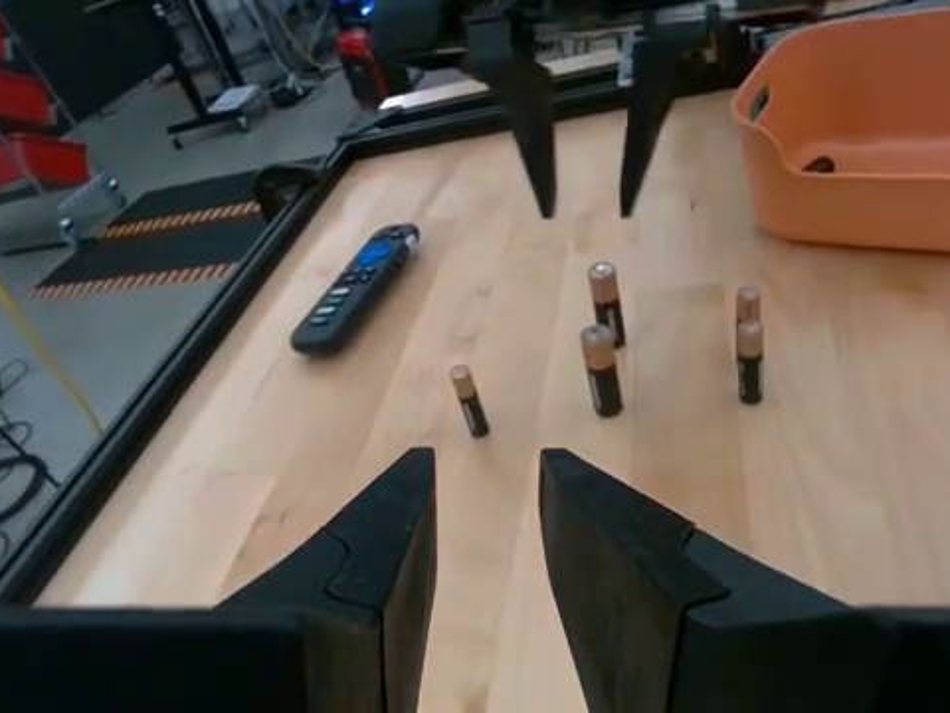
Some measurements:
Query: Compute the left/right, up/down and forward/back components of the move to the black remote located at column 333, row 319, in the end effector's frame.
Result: Move the gripper 8.2 centimeters left, 6.1 centimeters down and 30.6 centimeters forward.
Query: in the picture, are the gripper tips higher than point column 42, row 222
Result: No.
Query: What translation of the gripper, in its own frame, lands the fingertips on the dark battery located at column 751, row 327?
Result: The fingertips will meet the dark battery located at column 751, row 327 after a gripper-frame move of 12.0 centimeters right, 2.3 centimeters down and 16.3 centimeters forward.
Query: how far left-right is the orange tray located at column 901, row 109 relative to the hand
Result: Just about 27.0 centimeters right.
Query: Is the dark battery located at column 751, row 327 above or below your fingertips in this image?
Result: The dark battery located at column 751, row 327 appears above the fingertips in the image.
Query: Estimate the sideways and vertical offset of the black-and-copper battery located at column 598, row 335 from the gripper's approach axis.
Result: Shift 6.0 centimeters right and 3.2 centimeters down.
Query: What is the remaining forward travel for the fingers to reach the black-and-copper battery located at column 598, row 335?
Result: I'd say 18.1 centimeters.
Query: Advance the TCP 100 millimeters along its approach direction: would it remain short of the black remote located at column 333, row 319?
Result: Yes
